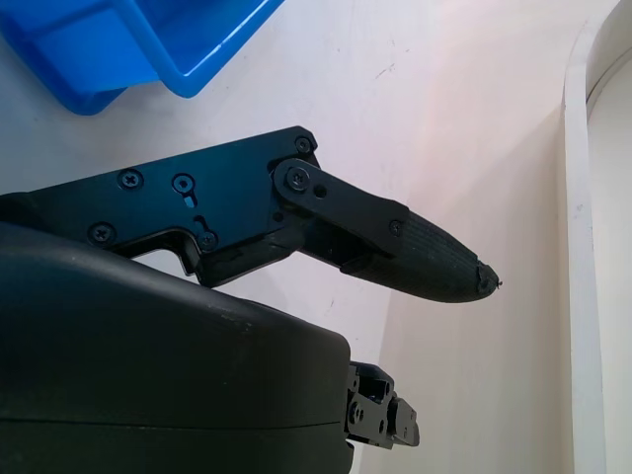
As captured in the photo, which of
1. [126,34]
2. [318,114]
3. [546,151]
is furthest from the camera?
[546,151]

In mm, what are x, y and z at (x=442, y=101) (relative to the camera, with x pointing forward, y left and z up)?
(596, -183, 211)

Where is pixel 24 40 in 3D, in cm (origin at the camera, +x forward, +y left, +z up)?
(15.0, 11.6, 7.7)

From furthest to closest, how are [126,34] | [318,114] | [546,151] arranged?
[546,151] → [318,114] → [126,34]

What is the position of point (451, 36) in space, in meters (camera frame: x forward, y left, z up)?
(0.635, -0.210, 0.333)

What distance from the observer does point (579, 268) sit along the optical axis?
326 mm

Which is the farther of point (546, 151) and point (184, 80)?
point (546, 151)

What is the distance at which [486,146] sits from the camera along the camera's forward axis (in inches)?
21.48

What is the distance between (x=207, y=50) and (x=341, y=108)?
24.5 cm

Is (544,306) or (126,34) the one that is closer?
(126,34)

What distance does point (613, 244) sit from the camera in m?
0.503

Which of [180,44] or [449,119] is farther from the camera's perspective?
[449,119]

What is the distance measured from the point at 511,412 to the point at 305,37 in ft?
1.408

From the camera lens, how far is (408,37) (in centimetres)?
53.6

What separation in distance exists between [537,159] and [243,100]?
41.7cm

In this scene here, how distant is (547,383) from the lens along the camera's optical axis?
0.407m

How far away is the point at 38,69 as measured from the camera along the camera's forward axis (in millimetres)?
156

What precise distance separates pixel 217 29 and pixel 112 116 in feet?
0.232

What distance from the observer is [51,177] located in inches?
6.71

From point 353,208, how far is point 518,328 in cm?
42.9

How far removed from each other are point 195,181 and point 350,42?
383mm

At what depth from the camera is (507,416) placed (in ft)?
1.355

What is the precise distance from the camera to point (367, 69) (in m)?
0.437
